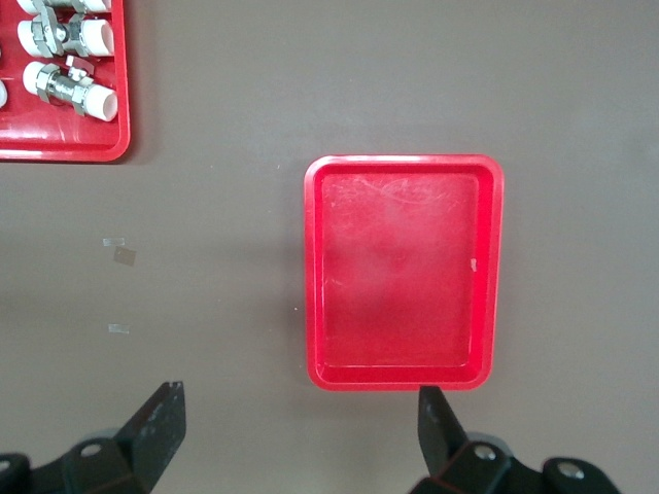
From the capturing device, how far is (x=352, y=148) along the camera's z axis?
1.784 ft

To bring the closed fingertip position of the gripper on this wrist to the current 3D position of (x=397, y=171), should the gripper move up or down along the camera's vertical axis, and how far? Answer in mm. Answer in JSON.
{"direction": "up", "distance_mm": 165}

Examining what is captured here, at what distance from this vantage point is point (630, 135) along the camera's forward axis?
536 millimetres

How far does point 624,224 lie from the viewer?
0.56 metres

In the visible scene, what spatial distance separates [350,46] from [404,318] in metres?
0.38

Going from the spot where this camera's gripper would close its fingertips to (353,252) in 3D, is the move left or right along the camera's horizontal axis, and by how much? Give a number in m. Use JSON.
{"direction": "right", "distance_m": 0.041}

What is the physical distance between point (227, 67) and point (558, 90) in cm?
44.4

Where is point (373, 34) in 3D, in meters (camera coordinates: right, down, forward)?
(0.054, -0.281, 0.519)

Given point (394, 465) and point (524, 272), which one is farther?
point (394, 465)

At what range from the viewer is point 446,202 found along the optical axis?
1.813 feet

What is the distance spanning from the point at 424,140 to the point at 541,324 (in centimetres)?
31.9

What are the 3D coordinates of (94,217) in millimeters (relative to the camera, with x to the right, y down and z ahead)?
(-339, -44, 564)

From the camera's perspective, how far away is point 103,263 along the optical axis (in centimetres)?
57.5

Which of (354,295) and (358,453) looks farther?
(358,453)

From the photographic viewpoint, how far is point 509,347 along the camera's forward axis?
588mm

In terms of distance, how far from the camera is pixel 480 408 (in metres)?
0.60

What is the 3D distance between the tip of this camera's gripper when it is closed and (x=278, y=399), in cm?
48.0

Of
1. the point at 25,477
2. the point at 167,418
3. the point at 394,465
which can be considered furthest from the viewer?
the point at 394,465

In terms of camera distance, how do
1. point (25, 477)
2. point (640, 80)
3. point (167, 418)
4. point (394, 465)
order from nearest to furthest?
point (25, 477), point (167, 418), point (640, 80), point (394, 465)

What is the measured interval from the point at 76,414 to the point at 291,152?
523 mm

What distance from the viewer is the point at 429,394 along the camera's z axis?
13.7cm

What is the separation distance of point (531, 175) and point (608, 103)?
0.14 metres

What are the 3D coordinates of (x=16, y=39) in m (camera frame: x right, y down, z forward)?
(-0.412, -0.274, 0.518)

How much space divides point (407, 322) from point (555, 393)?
0.839 ft

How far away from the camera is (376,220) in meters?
0.56

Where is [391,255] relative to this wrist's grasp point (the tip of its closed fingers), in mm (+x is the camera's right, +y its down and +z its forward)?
(95, -50, 403)
